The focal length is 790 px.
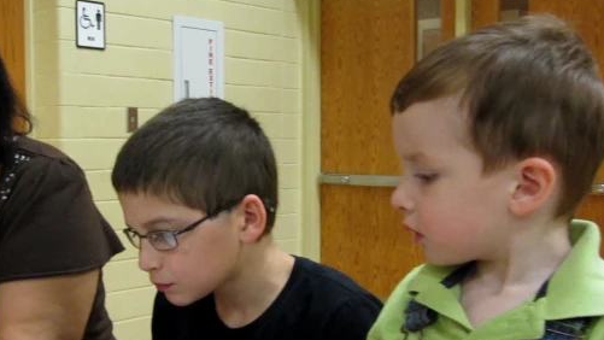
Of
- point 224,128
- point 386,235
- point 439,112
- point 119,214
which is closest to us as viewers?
point 439,112

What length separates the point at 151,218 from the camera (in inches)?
44.7

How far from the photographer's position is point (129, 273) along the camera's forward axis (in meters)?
3.69

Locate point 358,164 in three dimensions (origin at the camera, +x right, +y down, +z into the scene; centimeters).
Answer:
(31, -3, 443)

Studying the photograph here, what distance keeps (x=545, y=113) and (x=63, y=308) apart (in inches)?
32.5

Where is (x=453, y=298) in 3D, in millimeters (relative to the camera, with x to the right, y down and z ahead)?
(181, 154, 953)

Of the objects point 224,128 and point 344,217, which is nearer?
point 224,128

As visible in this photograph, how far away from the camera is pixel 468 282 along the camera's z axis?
0.99m

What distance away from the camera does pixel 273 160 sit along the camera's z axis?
1272mm

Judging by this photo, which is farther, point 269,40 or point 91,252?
point 269,40

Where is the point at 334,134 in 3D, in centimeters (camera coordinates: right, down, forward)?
(18, -20, 455)

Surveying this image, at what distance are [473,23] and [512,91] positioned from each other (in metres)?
3.19

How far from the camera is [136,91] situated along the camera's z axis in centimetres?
370

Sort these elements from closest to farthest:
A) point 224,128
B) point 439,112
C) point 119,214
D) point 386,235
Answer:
point 439,112 → point 224,128 → point 119,214 → point 386,235

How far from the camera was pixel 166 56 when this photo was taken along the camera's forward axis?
12.6 feet

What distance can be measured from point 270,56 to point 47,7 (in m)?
1.37

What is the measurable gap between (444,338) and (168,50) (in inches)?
122

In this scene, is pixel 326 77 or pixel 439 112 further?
pixel 326 77

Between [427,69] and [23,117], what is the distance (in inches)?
36.4

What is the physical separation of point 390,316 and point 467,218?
21 centimetres

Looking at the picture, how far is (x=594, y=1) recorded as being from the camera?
141 inches

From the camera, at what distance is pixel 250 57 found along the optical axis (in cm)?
429

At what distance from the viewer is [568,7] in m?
3.67
